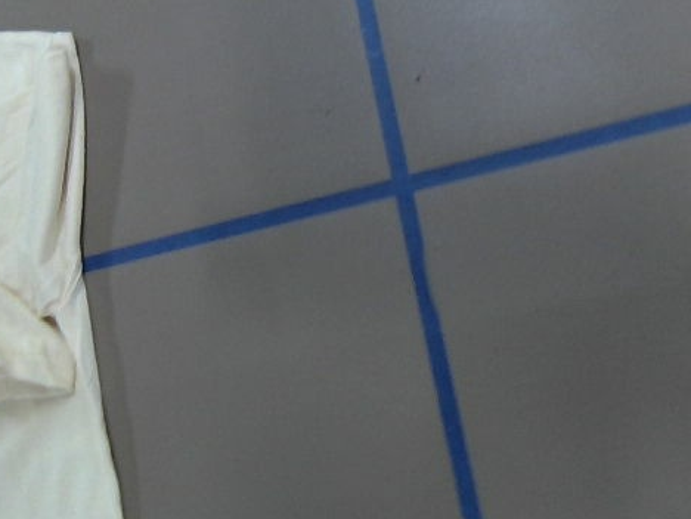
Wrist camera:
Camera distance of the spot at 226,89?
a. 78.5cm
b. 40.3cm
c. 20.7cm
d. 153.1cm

b.

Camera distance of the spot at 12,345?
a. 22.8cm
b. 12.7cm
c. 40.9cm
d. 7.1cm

c.

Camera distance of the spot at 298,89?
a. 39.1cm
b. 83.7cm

a.

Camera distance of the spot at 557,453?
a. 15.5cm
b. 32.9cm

b.

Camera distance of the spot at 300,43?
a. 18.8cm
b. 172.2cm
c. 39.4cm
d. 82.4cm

c.

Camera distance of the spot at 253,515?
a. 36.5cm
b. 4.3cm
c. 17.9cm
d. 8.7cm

a.

